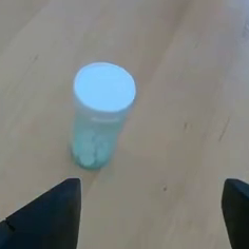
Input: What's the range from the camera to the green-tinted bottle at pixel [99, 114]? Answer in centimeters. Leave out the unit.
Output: 13.9
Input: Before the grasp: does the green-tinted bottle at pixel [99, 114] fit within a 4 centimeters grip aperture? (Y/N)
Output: Y
